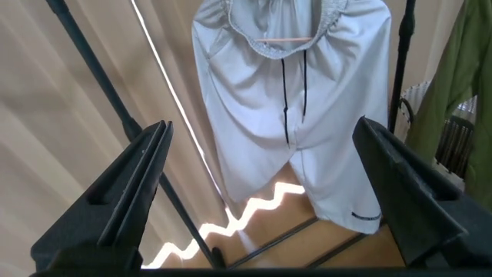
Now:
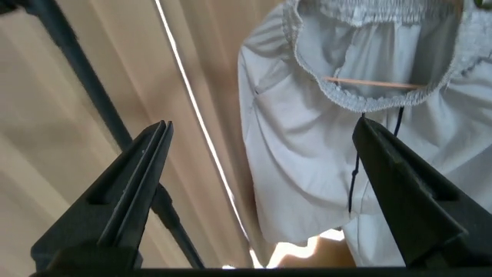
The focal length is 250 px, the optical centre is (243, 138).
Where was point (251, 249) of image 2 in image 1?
[226, 207]
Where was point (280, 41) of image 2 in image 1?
[220, 14]
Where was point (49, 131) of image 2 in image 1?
[40, 101]
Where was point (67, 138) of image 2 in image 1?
[56, 106]
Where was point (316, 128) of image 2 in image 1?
[257, 81]
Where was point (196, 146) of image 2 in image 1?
[167, 111]
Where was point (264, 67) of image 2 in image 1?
[212, 36]
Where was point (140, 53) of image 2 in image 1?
[112, 30]
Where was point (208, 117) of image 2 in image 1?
[175, 85]
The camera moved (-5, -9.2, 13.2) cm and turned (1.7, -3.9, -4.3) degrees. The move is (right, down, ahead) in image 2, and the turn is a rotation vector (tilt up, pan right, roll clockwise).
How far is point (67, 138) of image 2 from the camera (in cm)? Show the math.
In image 1: (56, 106)
Lens distortion: small
Corrected for the turn = (56, 106) rotated by (-1.7, 3.9, 4.3) degrees = (84, 102)
Parallax in y = 102 − 138 = -36 px
Pixels from centre = 102 − 138 = -36 px
Depth = (focal length × move down − pixels from centre × move ahead) ÷ parallax = (250 × (-9.2) − (-36) × 13.2) ÷ (-36) = (-2300 − (-475.2)) ÷ (-36) = -1824.8 ÷ (-36) = 50.7 cm
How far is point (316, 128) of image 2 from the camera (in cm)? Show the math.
In image 1: (257, 81)
Lens distortion: small
Corrected for the turn = (257, 81) rotated by (-1.7, 3.9, 4.3) degrees = (278, 90)
Parallax in x = 278 − 316 = -38 px
Pixels from centre = 278 − 243 = 35 px
Depth = (focal length × move right − pixels from centre × move ahead) ÷ parallax = (250 × (-5) − 35 × 13.2) ÷ (-38) = (-1250 − 462) ÷ (-38) = -1712 ÷ (-38) = 45.1 cm
